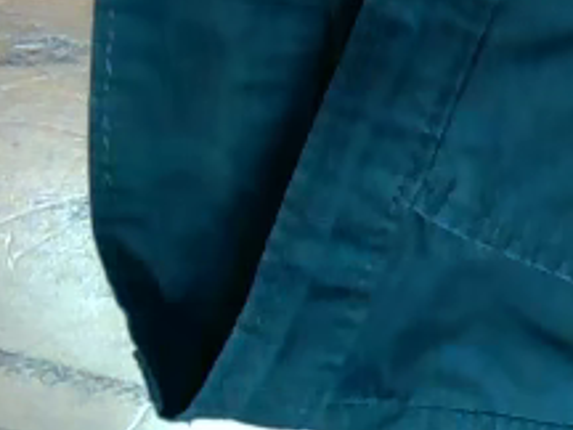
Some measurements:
The spot at pixel (242,375) has a depth from the camera of 16.3 cm.
The spot at pixel (343,80) has a depth from the camera of 16.3 cm.
The spot at pixel (415,179) has a depth from the camera of 16.8 cm.
The spot at pixel (88,386) has a depth from the camera of 19.5 cm.
The spot at pixel (383,134) has a depth from the camera of 16.5 cm.
The spot at pixel (298,234) has a depth from the camera of 16.0 cm.
